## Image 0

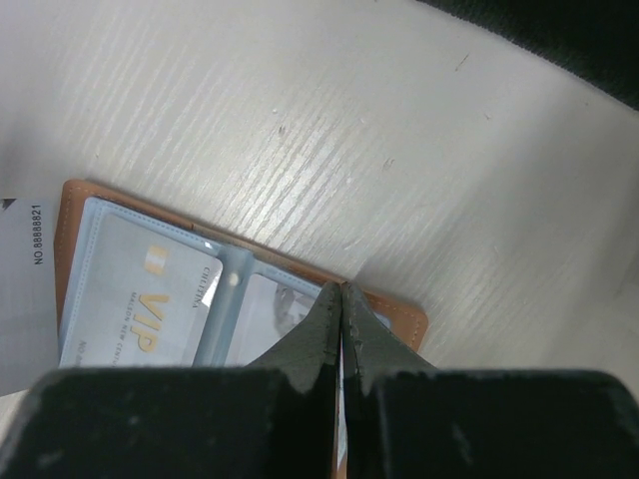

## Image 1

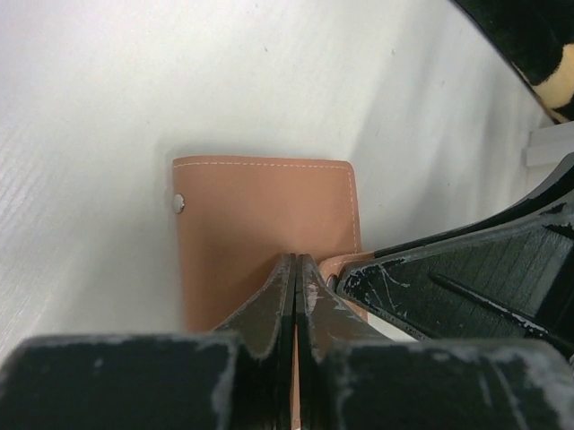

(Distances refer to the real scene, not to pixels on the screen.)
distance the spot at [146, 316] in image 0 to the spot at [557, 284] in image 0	0.161 metres.
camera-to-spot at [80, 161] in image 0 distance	0.188 metres.
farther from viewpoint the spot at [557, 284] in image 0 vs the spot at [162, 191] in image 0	The spot at [162, 191] in image 0.
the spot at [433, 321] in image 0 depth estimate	0.166 metres.
